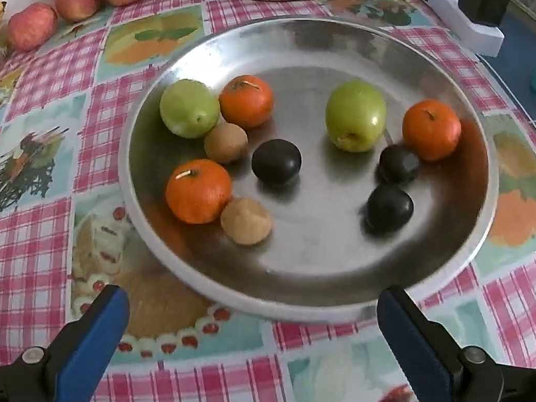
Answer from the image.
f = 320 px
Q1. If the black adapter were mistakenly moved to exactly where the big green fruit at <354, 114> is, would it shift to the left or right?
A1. left

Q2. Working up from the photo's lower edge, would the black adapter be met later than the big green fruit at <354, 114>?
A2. yes

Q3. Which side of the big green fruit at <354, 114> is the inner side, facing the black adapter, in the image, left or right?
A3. right

